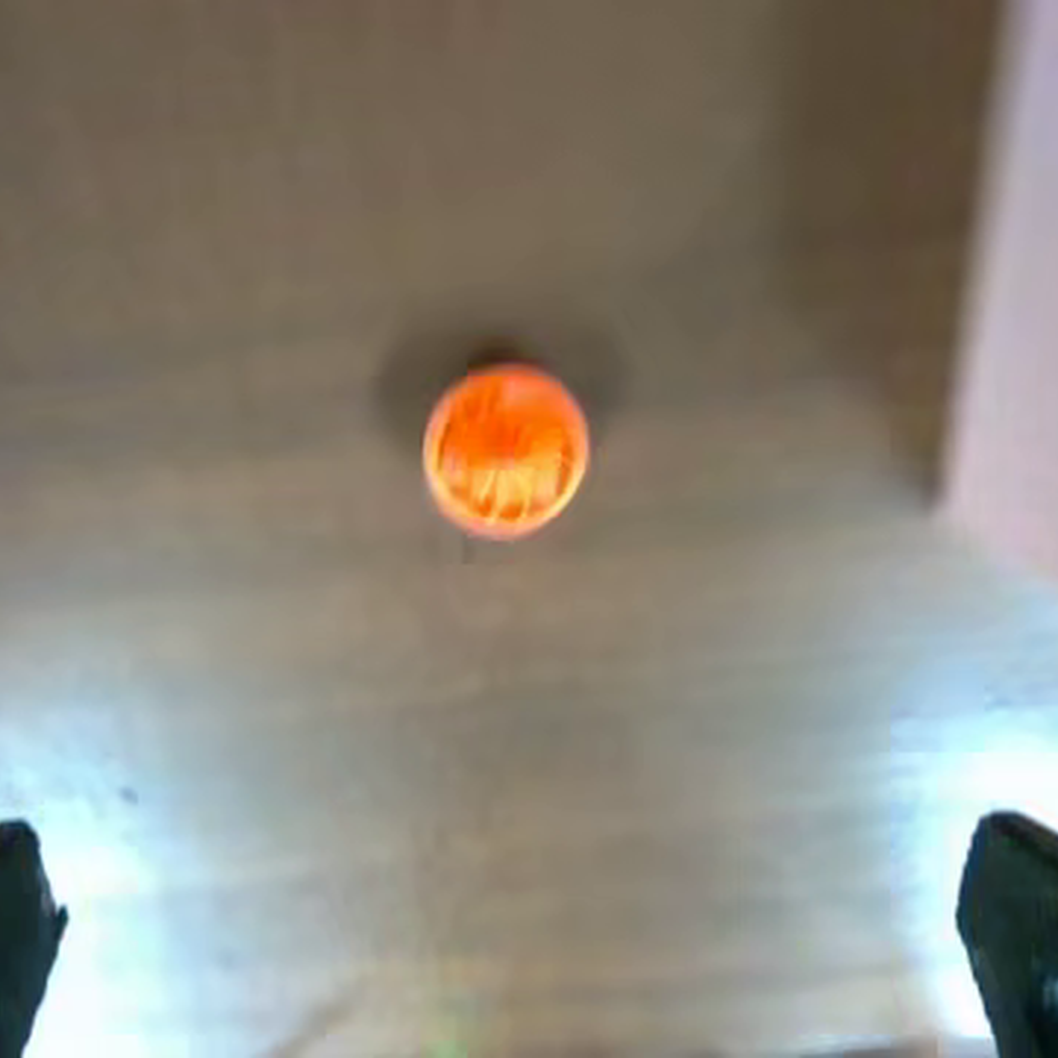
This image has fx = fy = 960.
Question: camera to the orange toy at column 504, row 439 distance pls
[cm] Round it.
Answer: 28 cm.

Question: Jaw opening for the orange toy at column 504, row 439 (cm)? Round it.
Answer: It measures about 5 cm.

